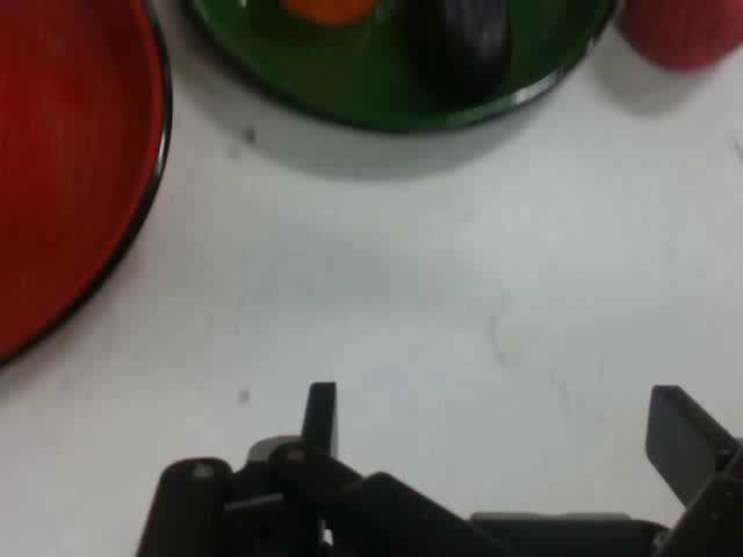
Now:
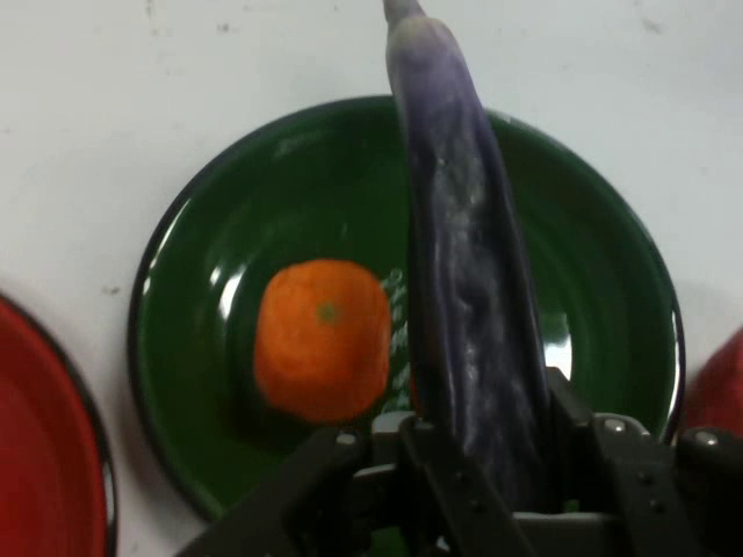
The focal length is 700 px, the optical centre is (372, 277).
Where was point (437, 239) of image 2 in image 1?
out of view
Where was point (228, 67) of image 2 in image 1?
out of view
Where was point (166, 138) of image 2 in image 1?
out of view
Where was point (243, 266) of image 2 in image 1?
out of view
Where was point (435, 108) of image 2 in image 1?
out of view
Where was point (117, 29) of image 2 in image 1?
out of view
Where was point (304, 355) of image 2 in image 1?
out of view
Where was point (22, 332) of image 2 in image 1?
out of view
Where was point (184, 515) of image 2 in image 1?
[212, 101]
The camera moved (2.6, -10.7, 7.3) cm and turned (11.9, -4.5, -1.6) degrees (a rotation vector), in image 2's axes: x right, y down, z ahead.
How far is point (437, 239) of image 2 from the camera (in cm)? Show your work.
Same point in image 1: out of view, so can't triangulate
Depth by eye ≈ 16.9 cm
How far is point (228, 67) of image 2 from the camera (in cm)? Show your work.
Same point in image 1: out of view, so can't triangulate
Depth by eye ≈ 37.3 cm
